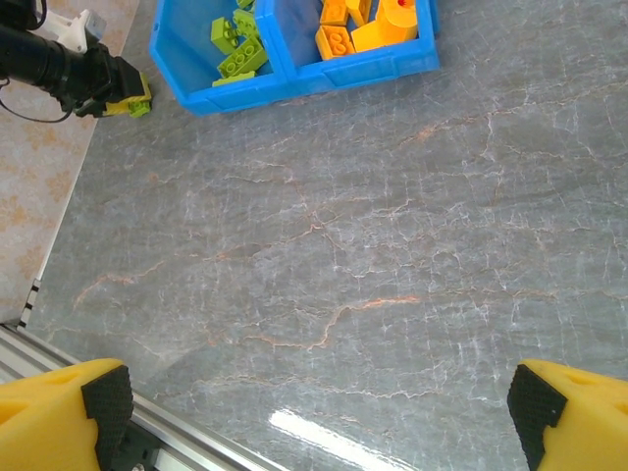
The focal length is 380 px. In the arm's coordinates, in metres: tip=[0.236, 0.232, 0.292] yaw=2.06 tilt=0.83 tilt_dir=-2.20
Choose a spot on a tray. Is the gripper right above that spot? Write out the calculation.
Tray: pixel (294, 84)
Where the gripper would land: (454, 348)
Gap right in the image ≈ -0.133 m
Gap up in the image ≈ 0.275 m
Image right, in the arm's axes = (cos(yaw), sin(yaw)) = (cos(2.06), sin(2.06)) = (-0.470, 0.883)
Image up, in the arm's axes = (-sin(yaw), cos(yaw)) = (-0.883, -0.470)
Move = gap right × image right + gap up × image up = -0.133 × (-0.470, 0.883) + 0.275 × (-0.883, -0.470) = (-0.180, -0.247) m
Goal = tip + move = (0.236, 0.232) + (-0.180, -0.247) = (0.056, -0.015) m
Distance to move = √((-0.180)² + (-0.247)²) = 0.306 m
Lined up (within 0.02 m)? 0.306 ≥ 0.02, so no
